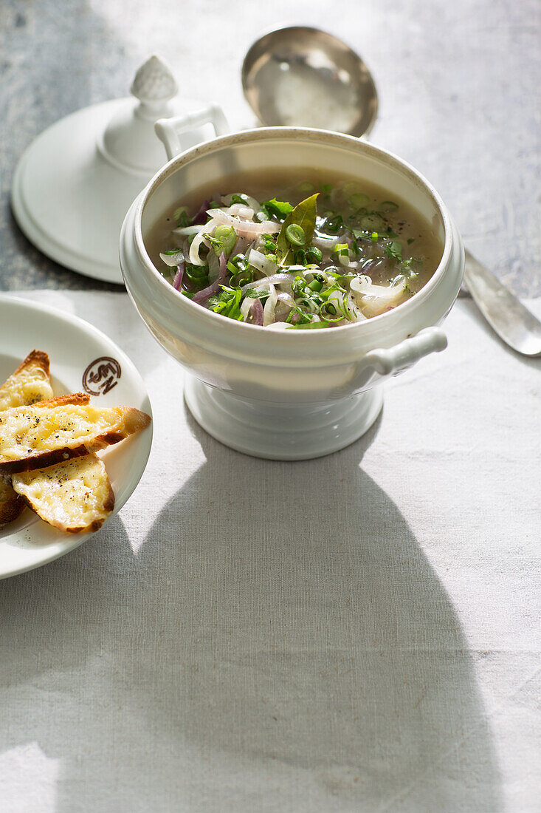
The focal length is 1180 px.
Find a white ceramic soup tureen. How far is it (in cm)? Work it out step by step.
Position in the image: (285, 362)
Endpoints: (212, 113), (330, 449)
Size in pixels = √((330 - 212)² + (449 - 113)²) = 356 px
Real size ≈ 21.0 cm
Depth = focal length × real size / size in pixels = 1180 × 21.0 / 356 = 69.6 cm
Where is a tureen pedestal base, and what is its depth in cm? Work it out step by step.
Position in the image: (282, 423)
Endpoints: (193, 414), (370, 426)
Size in pixels = √((370 - 193)² + (426 - 414)²) = 177 px
Real size ≈ 11.7 cm
Depth = focal length × real size / size in pixels = 1180 × 11.7 / 177 = 78.0 cm
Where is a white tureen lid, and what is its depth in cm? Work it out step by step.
Position in the image: (96, 173)
Endpoints: (43, 253), (166, 66)
Size in pixels = √((166 - 43)² + (253 - 66)²) = 224 px
Real size ≈ 17.7 cm
Depth = focal length × real size / size in pixels = 1180 × 17.7 / 224 = 93.2 cm
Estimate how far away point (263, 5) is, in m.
1.215
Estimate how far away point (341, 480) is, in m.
0.763
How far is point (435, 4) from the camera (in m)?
1.233
